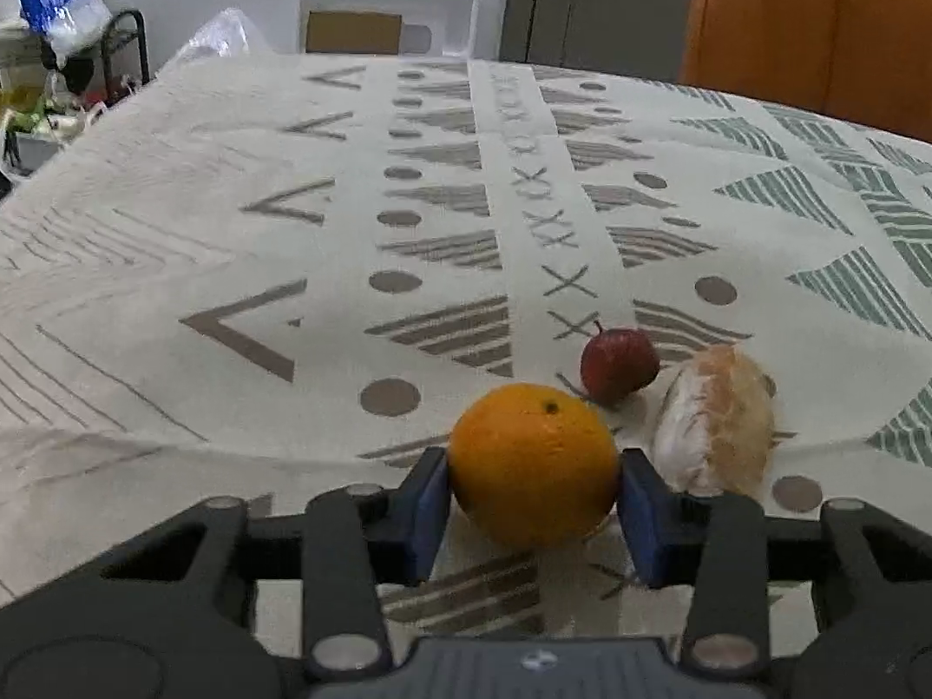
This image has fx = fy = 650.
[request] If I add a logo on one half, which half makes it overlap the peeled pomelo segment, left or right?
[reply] Right
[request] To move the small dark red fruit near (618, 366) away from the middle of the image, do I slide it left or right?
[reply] Right
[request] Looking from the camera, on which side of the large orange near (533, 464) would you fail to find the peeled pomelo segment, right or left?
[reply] Left
